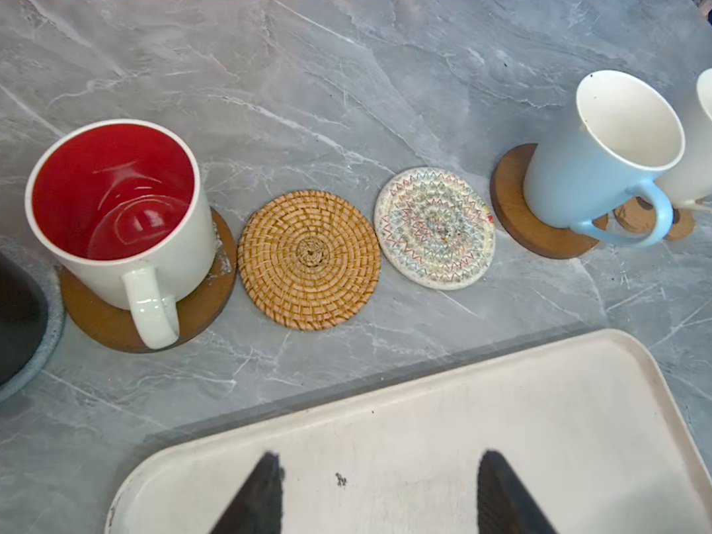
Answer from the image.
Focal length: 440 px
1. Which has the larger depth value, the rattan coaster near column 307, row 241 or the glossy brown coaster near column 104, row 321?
Out of the rattan coaster near column 307, row 241 and the glossy brown coaster near column 104, row 321, the one further from the camera is the rattan coaster.
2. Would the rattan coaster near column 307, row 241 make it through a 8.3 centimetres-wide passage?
Nope
